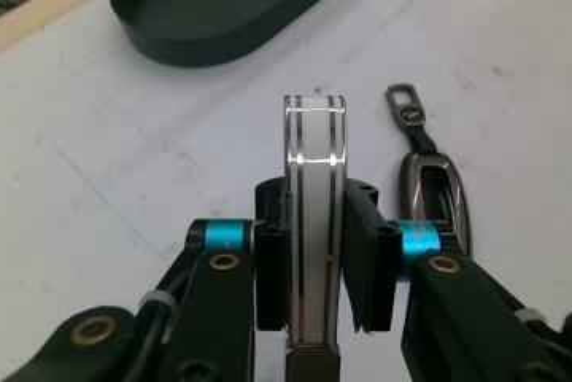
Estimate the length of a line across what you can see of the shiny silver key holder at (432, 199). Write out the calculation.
True size ≈ 3.4 cm
Edges: (401, 173), (455, 167)
Size in pixels = √((455 - 401)² + (173 - 167)²) = 54 px
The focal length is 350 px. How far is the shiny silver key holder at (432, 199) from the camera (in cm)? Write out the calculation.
Depth = focal length × true size / size in pixels = 350 × 3.4 / 54 = 22.0 cm
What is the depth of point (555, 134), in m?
0.247
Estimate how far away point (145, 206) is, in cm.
23.3
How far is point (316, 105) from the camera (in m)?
0.090
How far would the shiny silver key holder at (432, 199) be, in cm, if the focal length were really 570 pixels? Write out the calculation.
Depth = focal length × true size / size in pixels = 570 × 3.4 / 54 = 35.9 cm
